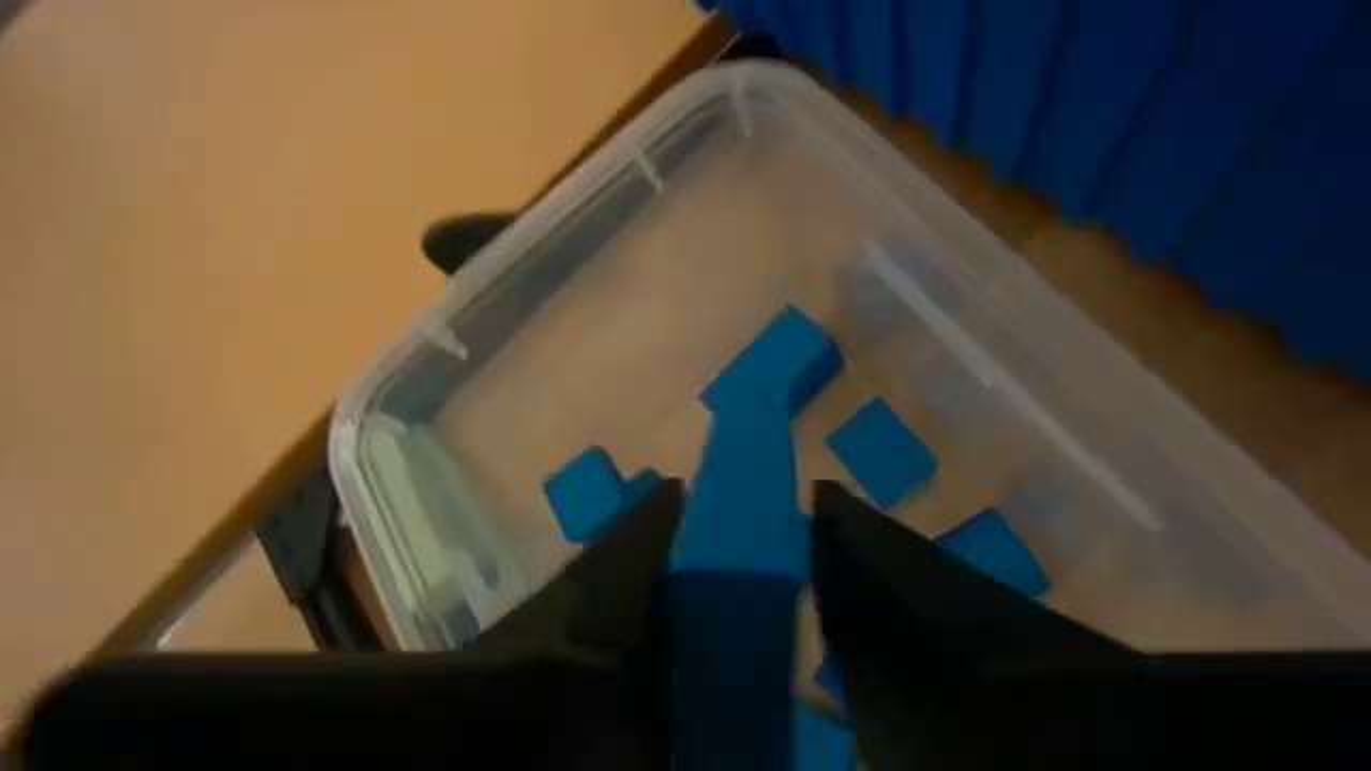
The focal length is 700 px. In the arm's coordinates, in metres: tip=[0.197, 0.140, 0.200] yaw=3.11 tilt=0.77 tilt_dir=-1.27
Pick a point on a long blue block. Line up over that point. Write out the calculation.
Long blue block: pixel (746, 525)
Spot straight below the gripper: (754, 511)
Error right in the picture ≈ 0.004 m
Error up in the picture ≈ -0.006 m
Picture right, in the arm's axes = (cos(yaw), sin(yaw)) = (cos(3.11), sin(3.11)) = (-1.000, 0.032)
Picture up, in the arm's axes = (-sin(yaw), cos(yaw)) = (-0.032, -1.000)
Move = error right · picture right + error up · picture up = 0.004 · (-1.000, 0.032) + (-0.006) · (-0.032, -1.000) = (-0.004, 0.006) m
Goal = tip + move = (0.197, 0.140) + (-0.004, 0.006) = (0.193, 0.146) m
Distance to move = √((-0.004)² + 0.006²) = 0.007 m
Lined up already (within 0.02 m)? 0.007 < 0.02, so yes
